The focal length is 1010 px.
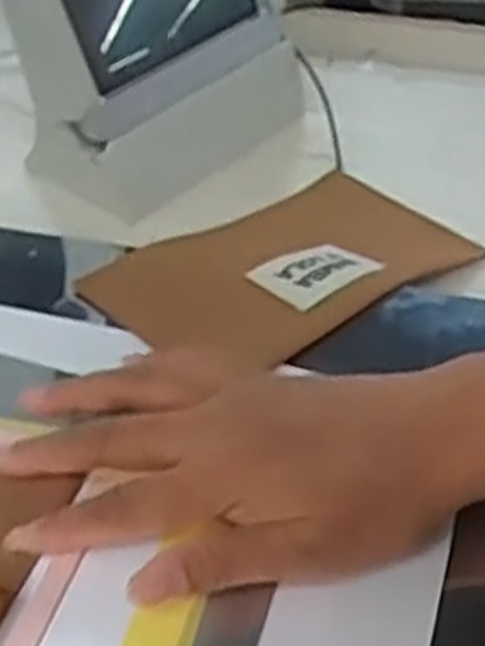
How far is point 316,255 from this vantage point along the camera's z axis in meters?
0.495

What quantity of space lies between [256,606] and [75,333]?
0.534 ft

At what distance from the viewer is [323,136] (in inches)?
23.99

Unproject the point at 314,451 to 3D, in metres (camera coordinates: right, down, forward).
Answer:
(0.025, 0.045, 0.347)

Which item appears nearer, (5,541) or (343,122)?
(5,541)

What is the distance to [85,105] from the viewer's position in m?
0.537

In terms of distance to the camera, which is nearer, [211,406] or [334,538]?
[334,538]

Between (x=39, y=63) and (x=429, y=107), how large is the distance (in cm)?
23.6

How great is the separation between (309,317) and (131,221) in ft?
0.504

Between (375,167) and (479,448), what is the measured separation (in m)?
0.281

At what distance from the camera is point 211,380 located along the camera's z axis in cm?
39.0

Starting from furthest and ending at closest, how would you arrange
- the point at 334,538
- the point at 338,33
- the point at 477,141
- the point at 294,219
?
1. the point at 338,33
2. the point at 477,141
3. the point at 294,219
4. the point at 334,538

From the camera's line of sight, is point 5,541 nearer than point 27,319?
Yes

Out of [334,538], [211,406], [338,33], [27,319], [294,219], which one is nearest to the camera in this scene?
[334,538]

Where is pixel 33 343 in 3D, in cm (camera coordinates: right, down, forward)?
(-9.3, 1.0, 45.9)

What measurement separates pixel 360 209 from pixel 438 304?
4.05 inches

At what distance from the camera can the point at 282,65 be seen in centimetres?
60.9

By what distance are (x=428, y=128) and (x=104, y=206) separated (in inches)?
7.82

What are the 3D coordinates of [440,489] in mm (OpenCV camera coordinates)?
(68, 57, 343)

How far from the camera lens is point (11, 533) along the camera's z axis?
1.238ft

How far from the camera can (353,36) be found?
68.8 cm

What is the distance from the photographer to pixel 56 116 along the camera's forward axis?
561 millimetres

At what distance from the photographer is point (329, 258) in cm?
49.5
